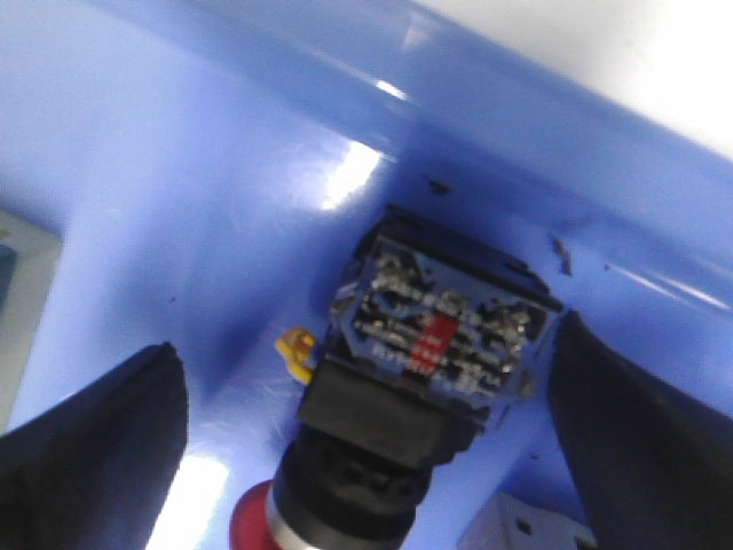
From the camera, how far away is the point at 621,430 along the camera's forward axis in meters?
0.086

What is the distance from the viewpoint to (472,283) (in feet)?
0.292

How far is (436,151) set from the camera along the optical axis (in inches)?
4.17

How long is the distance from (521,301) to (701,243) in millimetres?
41

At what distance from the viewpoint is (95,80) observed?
113 mm

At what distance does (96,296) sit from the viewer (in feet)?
0.413

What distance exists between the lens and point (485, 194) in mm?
109

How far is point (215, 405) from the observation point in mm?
131

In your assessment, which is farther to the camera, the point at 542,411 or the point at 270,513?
the point at 542,411

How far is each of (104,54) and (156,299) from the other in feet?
0.169

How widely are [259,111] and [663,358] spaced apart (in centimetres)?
9.7

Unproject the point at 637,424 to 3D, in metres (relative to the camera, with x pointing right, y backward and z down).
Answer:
(0.039, -0.082, 0.025)

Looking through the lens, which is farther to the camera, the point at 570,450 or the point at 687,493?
the point at 570,450

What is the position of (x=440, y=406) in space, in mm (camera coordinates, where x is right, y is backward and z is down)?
(12, -94, 26)

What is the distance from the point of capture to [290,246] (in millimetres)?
118

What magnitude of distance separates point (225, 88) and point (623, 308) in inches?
3.61

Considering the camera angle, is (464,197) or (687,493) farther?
(464,197)
